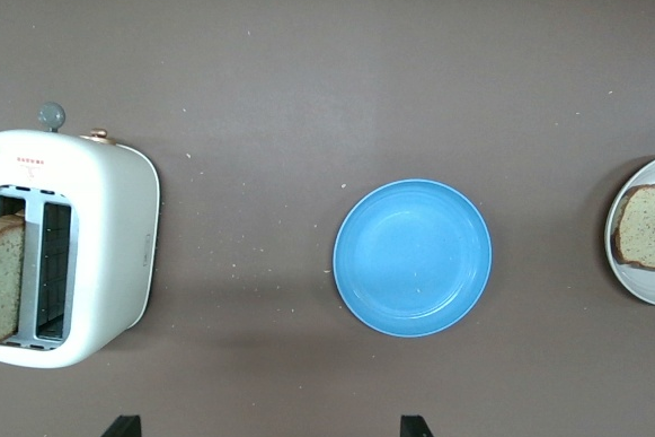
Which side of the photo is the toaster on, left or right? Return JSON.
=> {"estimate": "left"}
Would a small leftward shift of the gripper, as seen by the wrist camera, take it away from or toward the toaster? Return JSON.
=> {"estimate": "toward"}
